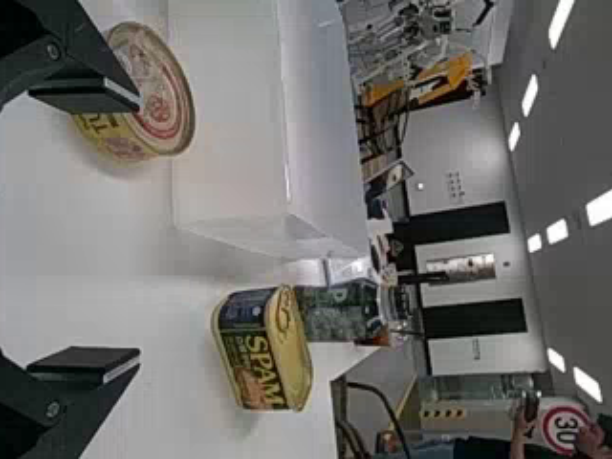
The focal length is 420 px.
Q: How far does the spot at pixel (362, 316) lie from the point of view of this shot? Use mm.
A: 452 mm
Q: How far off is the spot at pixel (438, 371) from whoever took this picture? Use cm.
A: 638.1 cm
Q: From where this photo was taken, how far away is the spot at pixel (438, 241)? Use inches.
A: 253.5 in
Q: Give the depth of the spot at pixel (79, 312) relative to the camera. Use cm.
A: 22.4 cm
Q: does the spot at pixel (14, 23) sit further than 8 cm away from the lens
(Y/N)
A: Y
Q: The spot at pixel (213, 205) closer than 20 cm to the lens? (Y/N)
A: N
